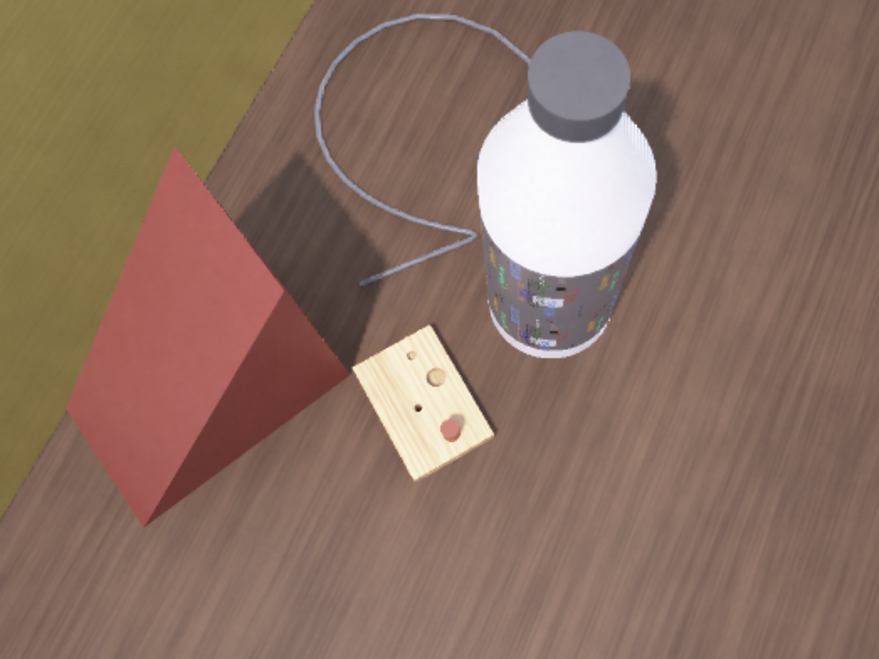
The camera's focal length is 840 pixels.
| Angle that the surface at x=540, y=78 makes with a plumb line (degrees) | 90° |
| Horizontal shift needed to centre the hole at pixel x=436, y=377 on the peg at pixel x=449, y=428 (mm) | 29mm |
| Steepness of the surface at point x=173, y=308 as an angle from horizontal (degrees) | 47° |
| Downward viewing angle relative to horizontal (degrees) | 73° |
